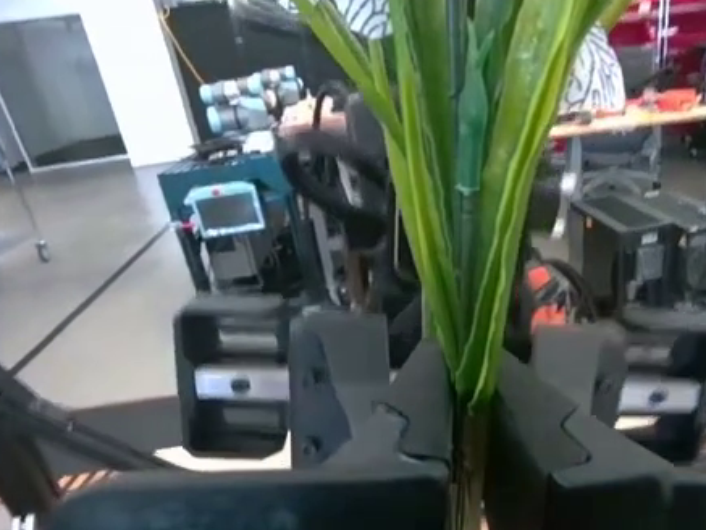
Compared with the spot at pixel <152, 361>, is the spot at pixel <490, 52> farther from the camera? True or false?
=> false
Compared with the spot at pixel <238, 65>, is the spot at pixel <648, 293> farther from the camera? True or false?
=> false
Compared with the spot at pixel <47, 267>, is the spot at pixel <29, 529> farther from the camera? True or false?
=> false
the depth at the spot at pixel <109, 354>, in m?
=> 2.77
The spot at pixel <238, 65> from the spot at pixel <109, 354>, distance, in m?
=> 2.44
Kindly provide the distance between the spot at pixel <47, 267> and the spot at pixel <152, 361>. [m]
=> 2.03
